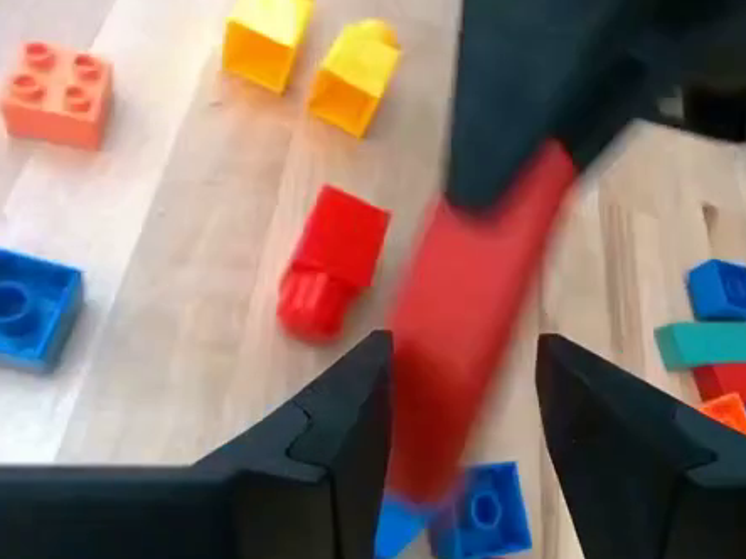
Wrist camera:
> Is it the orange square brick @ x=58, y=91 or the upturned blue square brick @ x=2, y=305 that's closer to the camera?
the upturned blue square brick
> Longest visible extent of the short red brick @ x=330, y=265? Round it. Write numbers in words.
six centimetres
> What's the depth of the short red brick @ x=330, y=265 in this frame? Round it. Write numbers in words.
twenty-one centimetres
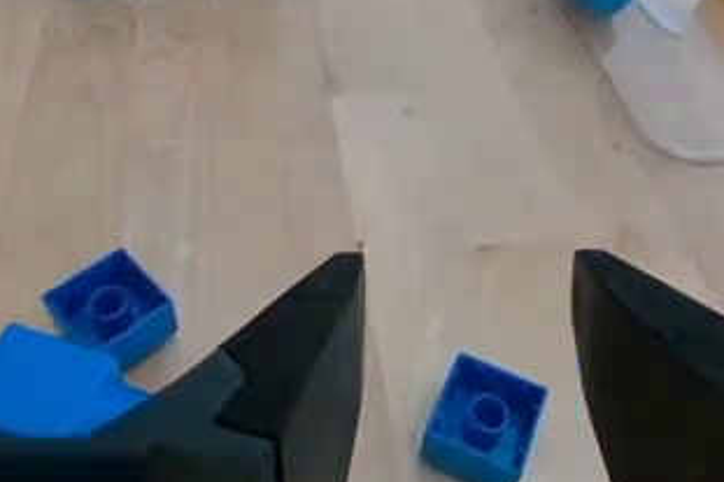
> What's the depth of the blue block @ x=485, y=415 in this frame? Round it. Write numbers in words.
twenty-five centimetres
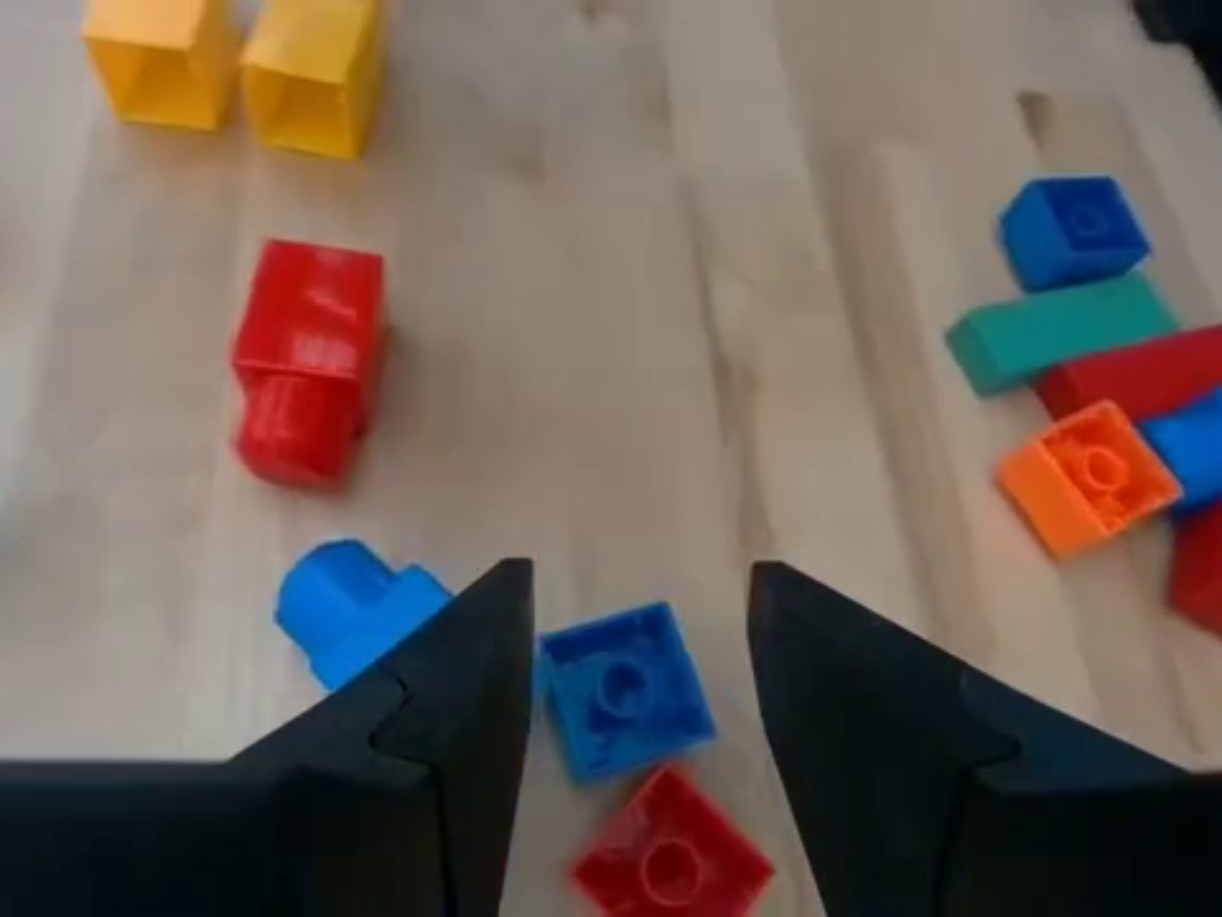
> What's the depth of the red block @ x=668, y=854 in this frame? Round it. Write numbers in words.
seventeen centimetres
